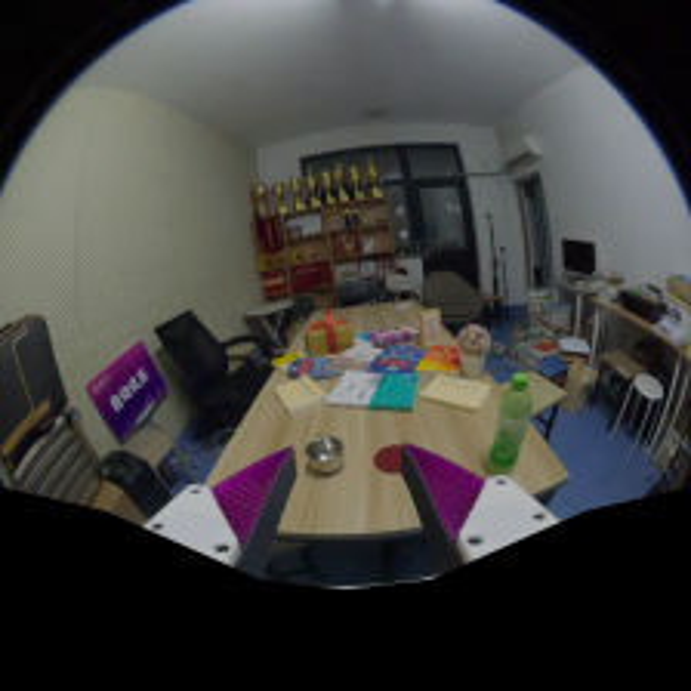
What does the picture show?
A wide-angle view from a gripper over a wooden table holding a metal bowl, a bottle, books and a gift box, in a cluttered office-like room with chairs and shelves.
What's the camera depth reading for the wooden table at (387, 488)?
0.48 m
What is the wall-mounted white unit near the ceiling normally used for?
It is an air conditioner, normally used to cool or heat a room.
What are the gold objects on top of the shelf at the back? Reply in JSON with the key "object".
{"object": "trophies"}
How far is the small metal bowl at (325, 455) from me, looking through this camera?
0.57 m
